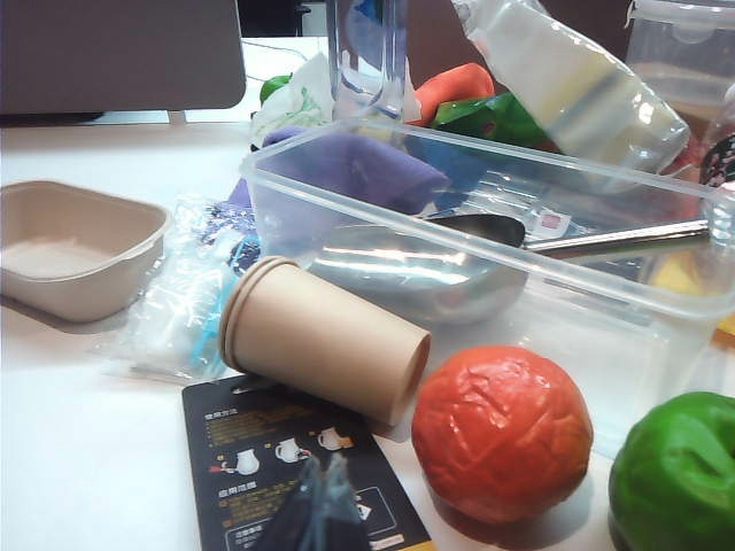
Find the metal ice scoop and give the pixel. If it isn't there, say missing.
column 419, row 270
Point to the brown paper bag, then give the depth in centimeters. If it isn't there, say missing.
missing
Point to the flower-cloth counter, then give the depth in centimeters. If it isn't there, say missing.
missing
